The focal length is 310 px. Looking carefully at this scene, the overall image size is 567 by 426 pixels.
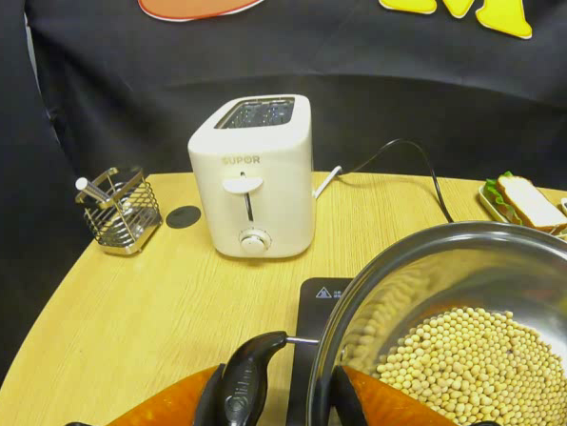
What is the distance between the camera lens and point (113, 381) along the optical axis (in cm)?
20.9

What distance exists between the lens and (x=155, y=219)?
15.71 inches

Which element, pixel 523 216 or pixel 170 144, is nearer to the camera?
pixel 523 216

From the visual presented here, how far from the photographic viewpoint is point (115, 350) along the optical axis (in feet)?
0.790

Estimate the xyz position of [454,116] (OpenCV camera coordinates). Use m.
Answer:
(0.321, -0.216, 0.488)

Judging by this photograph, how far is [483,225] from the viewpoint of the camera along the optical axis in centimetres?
18.1

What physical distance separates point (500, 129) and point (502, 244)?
47.5 cm

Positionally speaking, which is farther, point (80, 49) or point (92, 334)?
point (80, 49)

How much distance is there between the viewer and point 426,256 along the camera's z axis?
178 mm

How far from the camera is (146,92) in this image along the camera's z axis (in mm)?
488

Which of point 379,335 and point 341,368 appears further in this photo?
point 379,335

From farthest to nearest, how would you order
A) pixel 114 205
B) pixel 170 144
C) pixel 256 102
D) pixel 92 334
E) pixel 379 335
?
pixel 170 144
pixel 256 102
pixel 114 205
pixel 92 334
pixel 379 335

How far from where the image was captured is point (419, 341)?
0.593 feet

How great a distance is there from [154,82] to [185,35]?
11.3 cm

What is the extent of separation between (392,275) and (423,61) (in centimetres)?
48.6

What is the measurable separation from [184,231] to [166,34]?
40.1cm

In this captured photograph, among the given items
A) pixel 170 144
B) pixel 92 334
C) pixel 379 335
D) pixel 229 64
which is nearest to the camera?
pixel 379 335

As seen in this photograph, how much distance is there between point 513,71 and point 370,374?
651mm

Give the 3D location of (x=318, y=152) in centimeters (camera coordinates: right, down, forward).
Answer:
(6.4, -12.9, 55.2)

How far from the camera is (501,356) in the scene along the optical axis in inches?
6.13

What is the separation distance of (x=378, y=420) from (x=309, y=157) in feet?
0.841

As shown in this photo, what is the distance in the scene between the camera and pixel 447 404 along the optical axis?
135mm

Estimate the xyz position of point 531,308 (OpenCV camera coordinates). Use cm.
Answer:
(20.4, 8.2, 17.6)
